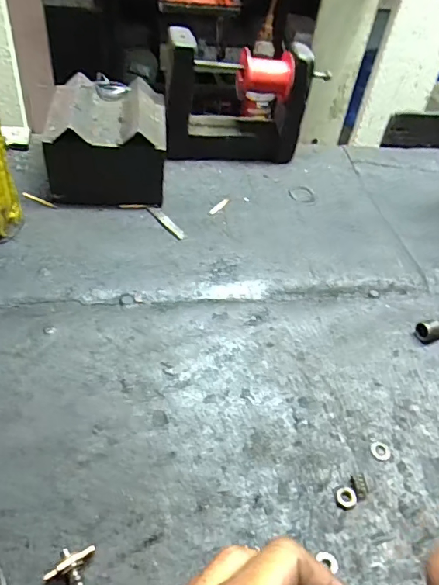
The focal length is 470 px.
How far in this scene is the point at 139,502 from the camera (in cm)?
30.7

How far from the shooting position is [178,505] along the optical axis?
309mm

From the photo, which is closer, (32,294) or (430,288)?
(32,294)

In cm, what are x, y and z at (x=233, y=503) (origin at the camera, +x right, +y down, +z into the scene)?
(0.9, 14.1, 31.2)

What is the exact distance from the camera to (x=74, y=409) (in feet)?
1.14

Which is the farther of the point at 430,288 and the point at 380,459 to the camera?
the point at 430,288

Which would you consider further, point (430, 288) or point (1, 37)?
point (1, 37)

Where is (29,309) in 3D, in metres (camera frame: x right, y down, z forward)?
(-0.165, 0.014, 0.407)

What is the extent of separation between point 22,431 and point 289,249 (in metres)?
0.31

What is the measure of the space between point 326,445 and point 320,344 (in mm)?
97

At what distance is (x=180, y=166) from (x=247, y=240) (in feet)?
0.51

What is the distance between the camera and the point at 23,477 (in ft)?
1.02

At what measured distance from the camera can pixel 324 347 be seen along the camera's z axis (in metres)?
0.41

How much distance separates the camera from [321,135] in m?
1.12

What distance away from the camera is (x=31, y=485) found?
12.11 inches

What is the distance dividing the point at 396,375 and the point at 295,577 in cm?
22.8

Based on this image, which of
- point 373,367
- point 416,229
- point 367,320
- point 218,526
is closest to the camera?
point 218,526

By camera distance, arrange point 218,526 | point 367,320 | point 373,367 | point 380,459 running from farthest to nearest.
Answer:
point 367,320, point 373,367, point 380,459, point 218,526

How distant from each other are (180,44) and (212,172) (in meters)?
0.15

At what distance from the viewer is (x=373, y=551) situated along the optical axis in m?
0.30

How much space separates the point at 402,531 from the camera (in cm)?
30.5

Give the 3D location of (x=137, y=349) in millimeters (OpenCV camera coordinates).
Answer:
(-68, 47, 387)

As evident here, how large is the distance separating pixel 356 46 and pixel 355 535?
1.00m
